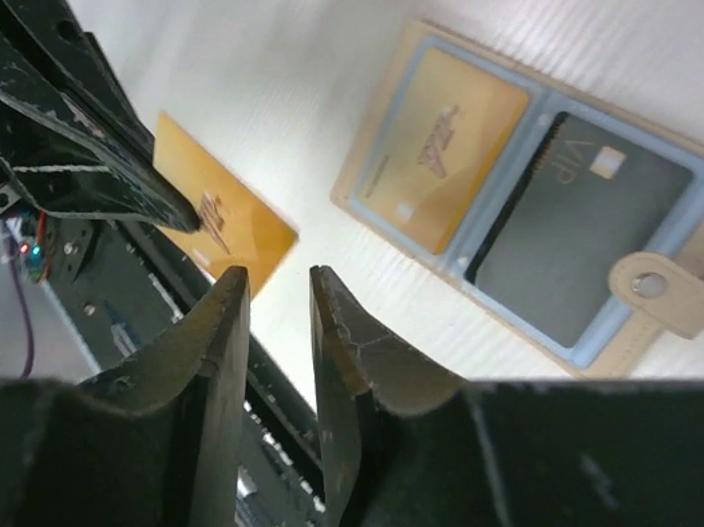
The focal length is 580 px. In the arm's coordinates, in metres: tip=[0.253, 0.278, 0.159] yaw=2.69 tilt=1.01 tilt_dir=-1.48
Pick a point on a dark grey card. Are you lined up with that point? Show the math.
Dark grey card: at (582, 222)
Spot straight below the gripper: (484, 229)
Error right in the image: about 0.040 m
Error up in the image: about 0.006 m
Image right, in the arm's axes = (cos(yaw), sin(yaw)) = (cos(2.69), sin(2.69)) = (-0.900, 0.436)
Image up, in the arm's axes = (-sin(yaw), cos(yaw)) = (-0.436, -0.900)
Move = error right * image right + error up * image up = 0.040 * (-0.900, 0.436) + 0.006 * (-0.436, -0.900) = (-0.039, 0.012) m
Goal = tip + move = (0.253, 0.278) + (-0.039, 0.012) = (0.214, 0.290) m
Distance to move = sqrt((-0.039)^2 + 0.012^2) = 0.041 m
Lined up (within 0.02 m)? 0.041 >= 0.02, so no
